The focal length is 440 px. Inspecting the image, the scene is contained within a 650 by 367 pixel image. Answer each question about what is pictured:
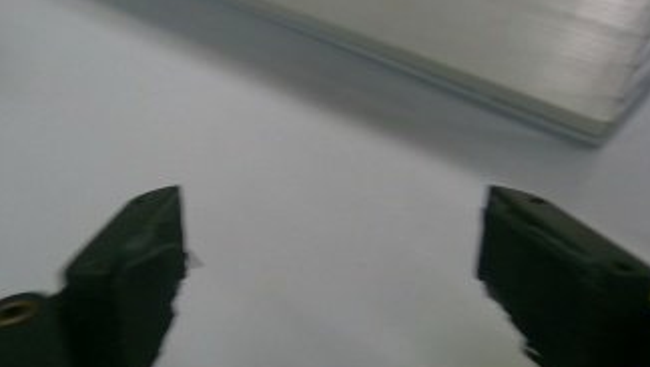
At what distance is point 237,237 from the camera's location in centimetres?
19.4

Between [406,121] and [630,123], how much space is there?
109mm

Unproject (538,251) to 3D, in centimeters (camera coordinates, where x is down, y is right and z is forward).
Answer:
(1.2, 3.8, 8.0)

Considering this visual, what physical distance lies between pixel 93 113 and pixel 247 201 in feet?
0.363

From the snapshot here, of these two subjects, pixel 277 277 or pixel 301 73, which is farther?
pixel 301 73

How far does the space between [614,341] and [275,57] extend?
0.731 ft

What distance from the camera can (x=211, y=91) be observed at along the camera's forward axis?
243 mm

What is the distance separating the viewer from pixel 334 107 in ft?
0.766

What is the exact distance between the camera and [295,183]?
20.8 cm

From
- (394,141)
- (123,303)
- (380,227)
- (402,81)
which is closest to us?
(123,303)

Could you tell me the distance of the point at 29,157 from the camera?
0.729 feet

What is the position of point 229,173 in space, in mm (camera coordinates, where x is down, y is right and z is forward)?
(-5, -47, 213)

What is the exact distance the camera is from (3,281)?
0.610ft

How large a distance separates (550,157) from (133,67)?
0.233m

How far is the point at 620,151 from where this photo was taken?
0.215 metres

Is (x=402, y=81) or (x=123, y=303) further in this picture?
(x=402, y=81)

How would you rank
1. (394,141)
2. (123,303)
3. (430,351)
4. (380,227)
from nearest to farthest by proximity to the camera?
1. (123,303)
2. (430,351)
3. (380,227)
4. (394,141)

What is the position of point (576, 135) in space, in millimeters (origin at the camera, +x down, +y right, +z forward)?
(-23, 119, 216)

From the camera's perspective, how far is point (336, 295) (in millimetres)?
179

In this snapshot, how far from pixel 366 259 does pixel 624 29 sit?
0.620 feet

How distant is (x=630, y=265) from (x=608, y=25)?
0.224 metres

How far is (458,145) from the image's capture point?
0.218 meters
